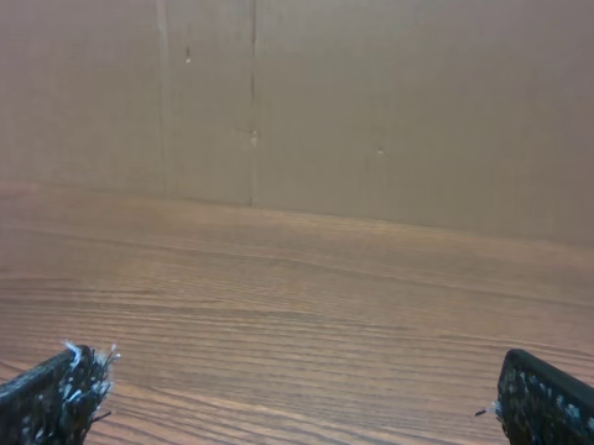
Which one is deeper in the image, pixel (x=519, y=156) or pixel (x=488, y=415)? pixel (x=519, y=156)
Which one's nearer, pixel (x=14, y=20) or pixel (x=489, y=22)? pixel (x=489, y=22)
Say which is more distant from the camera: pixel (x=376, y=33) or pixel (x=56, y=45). pixel (x=56, y=45)
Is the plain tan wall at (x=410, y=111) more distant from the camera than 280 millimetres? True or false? true
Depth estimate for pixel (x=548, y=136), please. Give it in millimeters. 547 millimetres
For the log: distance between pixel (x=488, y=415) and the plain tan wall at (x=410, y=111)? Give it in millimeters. 404 millimetres
